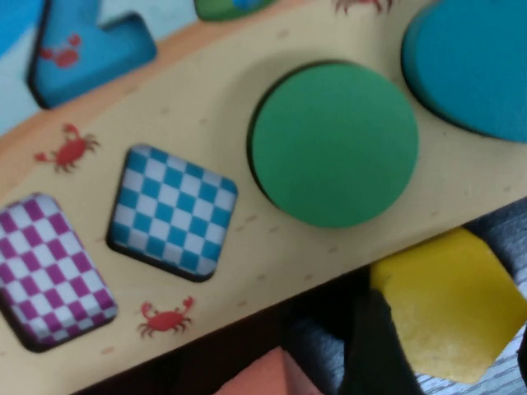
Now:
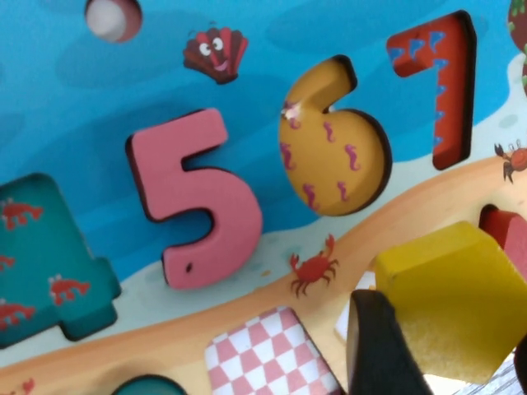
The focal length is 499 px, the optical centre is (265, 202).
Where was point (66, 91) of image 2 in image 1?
out of view
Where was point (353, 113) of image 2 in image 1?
out of view
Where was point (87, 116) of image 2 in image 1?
out of view
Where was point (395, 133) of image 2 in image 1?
out of view
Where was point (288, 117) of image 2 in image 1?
out of view
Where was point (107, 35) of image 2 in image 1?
out of view
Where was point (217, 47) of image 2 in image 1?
out of view
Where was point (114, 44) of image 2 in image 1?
out of view
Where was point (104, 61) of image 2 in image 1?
out of view
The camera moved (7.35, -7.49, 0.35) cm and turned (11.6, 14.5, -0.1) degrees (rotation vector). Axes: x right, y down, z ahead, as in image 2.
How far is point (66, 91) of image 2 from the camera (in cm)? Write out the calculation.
In image 1: out of view, so can't triangulate
Depth ≈ 11.9 cm
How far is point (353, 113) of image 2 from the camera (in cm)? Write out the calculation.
In image 1: out of view, so can't triangulate
Depth ≈ 14.3 cm
